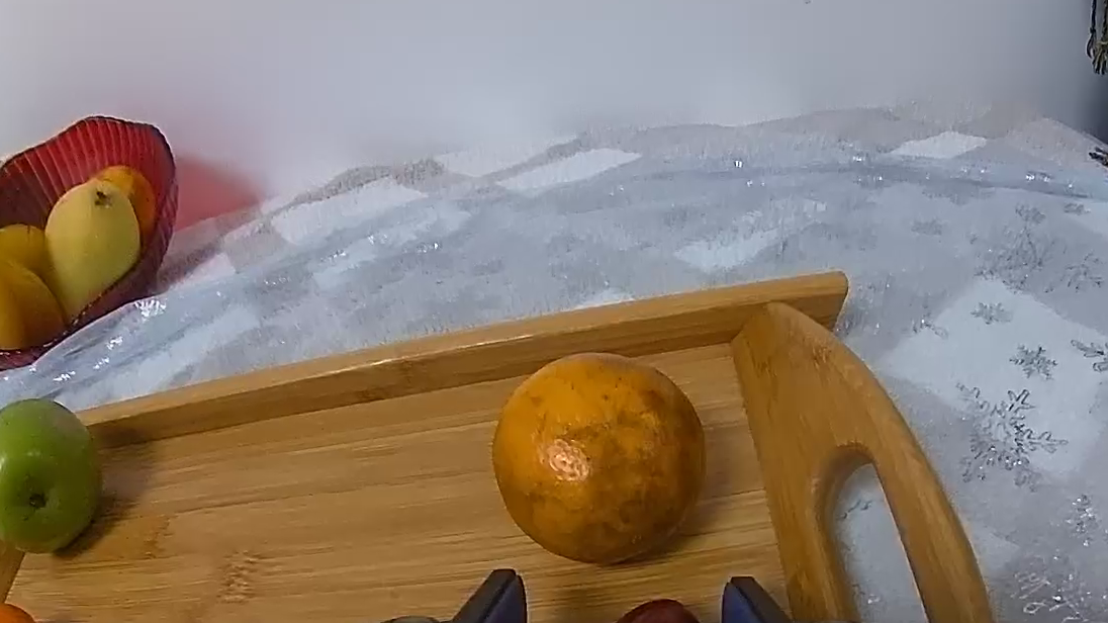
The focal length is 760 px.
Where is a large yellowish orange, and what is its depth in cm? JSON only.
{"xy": [598, 458], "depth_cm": 17.2}
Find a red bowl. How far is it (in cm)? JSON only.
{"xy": [128, 151], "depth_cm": 45.3}
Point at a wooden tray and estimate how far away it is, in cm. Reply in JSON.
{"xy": [311, 510], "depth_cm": 23.3}
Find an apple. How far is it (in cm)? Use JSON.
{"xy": [37, 474], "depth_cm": 21.2}
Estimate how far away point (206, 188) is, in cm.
56.3
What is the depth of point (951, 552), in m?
0.15
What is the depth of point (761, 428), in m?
0.22
